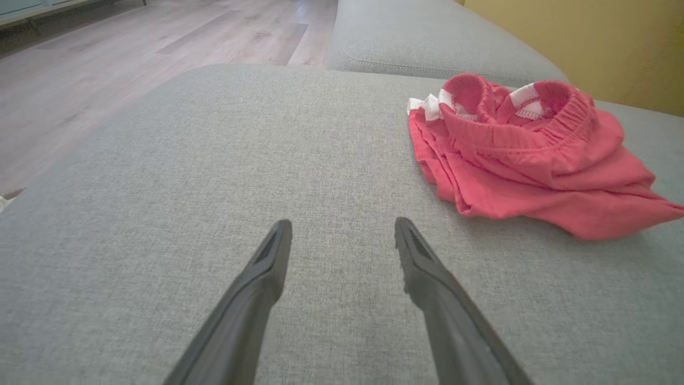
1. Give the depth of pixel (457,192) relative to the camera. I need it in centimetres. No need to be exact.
Roughly 17cm.
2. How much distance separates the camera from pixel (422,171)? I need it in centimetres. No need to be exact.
Roughly 20cm.
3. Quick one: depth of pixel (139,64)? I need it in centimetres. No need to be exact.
Roughly 124cm.
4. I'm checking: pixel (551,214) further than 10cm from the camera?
Yes.
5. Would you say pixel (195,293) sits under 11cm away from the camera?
No.
